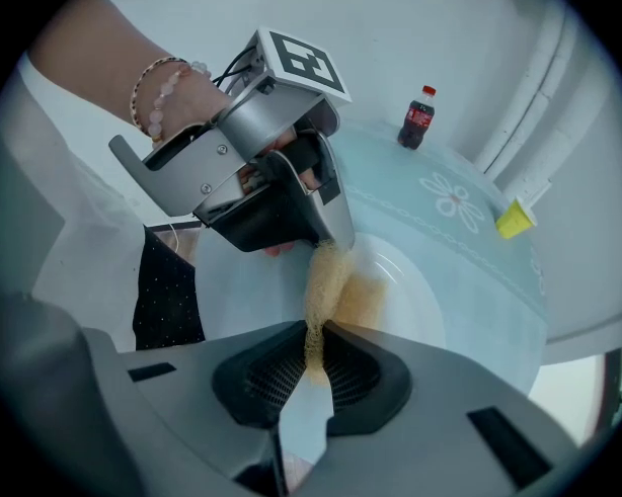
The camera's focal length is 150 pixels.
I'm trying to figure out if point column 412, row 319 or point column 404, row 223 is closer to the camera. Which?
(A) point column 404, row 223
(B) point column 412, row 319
(B) point column 412, row 319
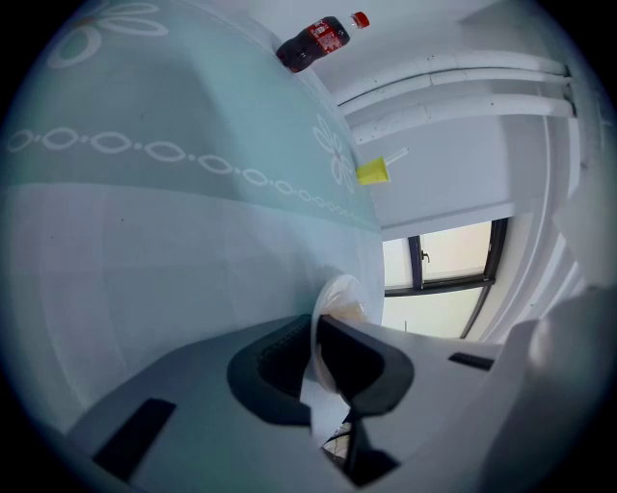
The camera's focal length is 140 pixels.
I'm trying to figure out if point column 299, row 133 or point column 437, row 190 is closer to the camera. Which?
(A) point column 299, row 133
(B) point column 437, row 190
(A) point column 299, row 133
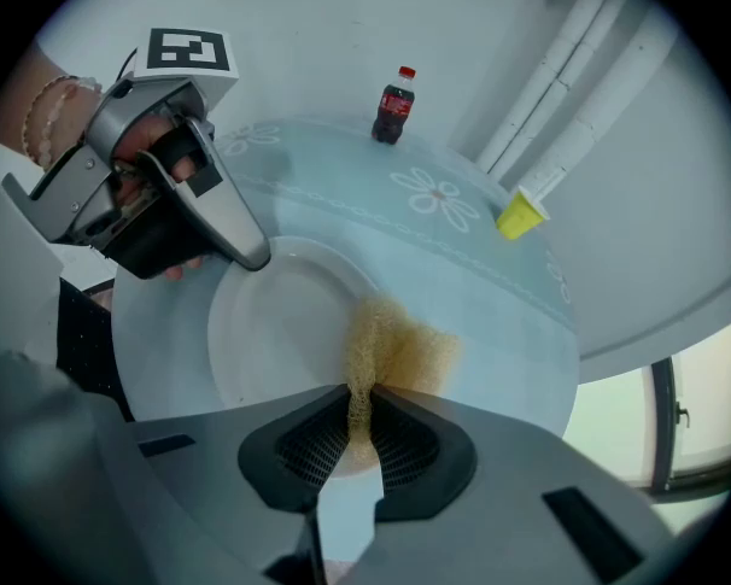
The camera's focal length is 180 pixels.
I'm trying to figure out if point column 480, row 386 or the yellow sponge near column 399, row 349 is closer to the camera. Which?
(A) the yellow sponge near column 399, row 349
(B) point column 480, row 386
(A) the yellow sponge near column 399, row 349
